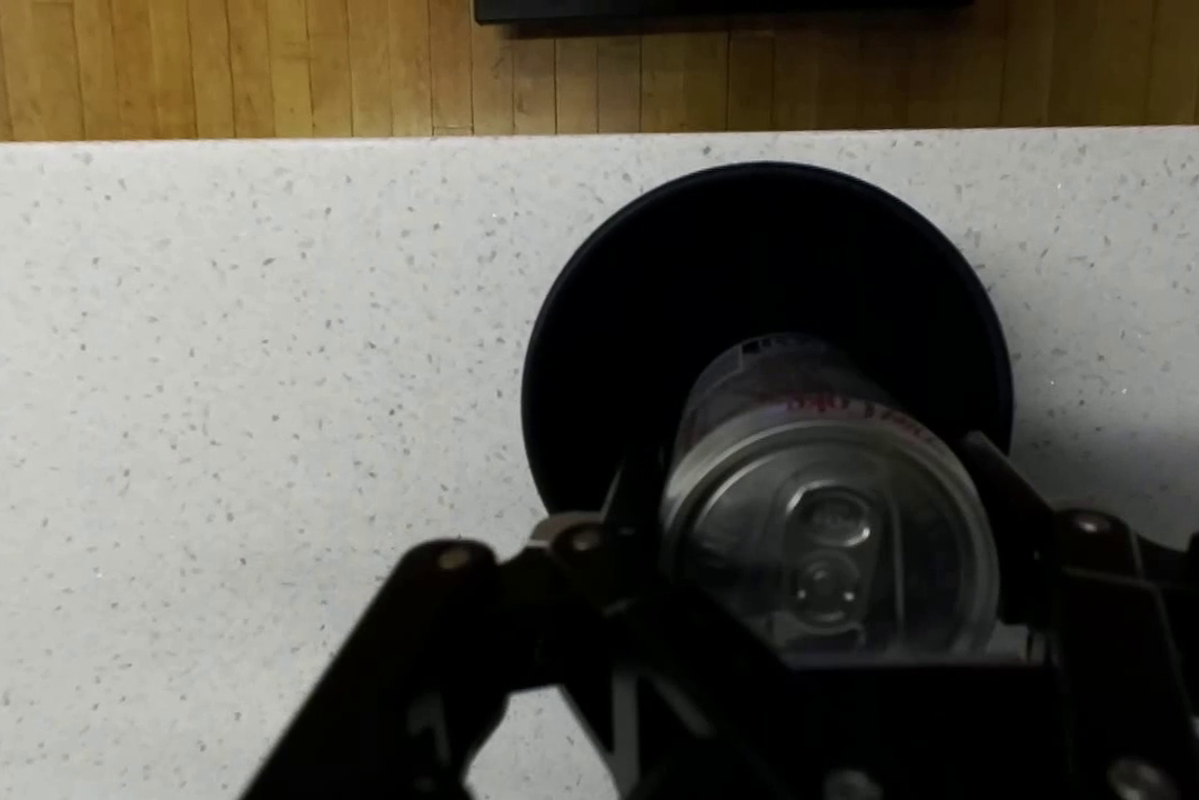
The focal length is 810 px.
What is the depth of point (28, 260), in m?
0.285
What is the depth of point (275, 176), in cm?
27.1
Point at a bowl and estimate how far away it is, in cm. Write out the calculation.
Pixel: (766, 255)
Edge pixels: (525, 356), (985, 290)
Apparent size = sqrt((985 - 525)**2 + (356 - 290)**2) = 465 px
Real size ~ 11.9 cm
Depth = focal length * real size / apparent size = 810 * 11.9 / 465 = 20.7 cm
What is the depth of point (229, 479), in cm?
28.8
